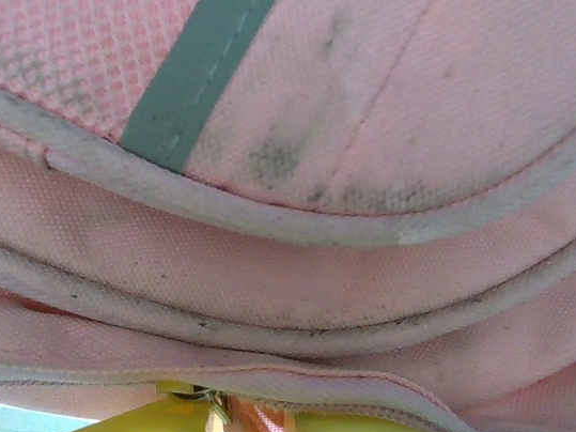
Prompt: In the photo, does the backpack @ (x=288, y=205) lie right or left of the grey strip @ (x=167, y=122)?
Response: right

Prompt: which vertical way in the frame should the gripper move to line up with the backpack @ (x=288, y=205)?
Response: up

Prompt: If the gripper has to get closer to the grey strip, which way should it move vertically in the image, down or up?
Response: up

